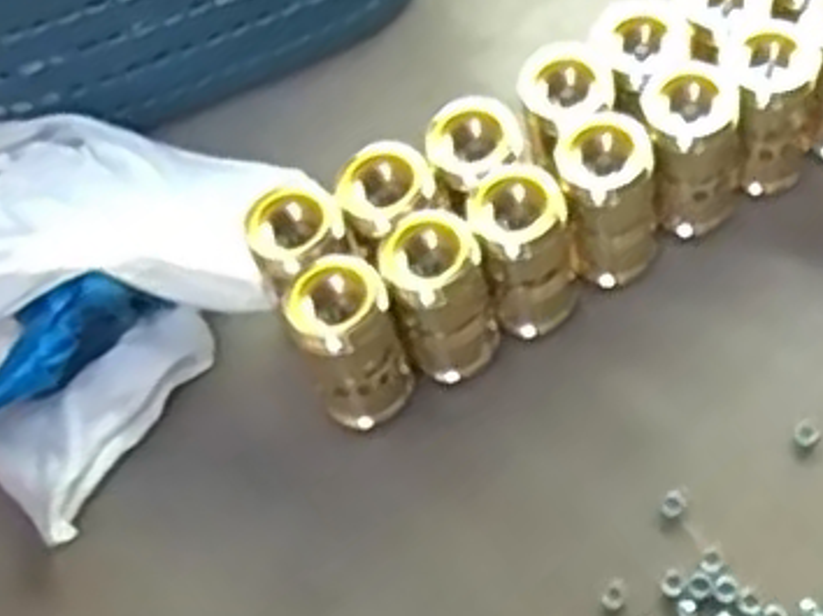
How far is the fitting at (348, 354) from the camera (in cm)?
42.8
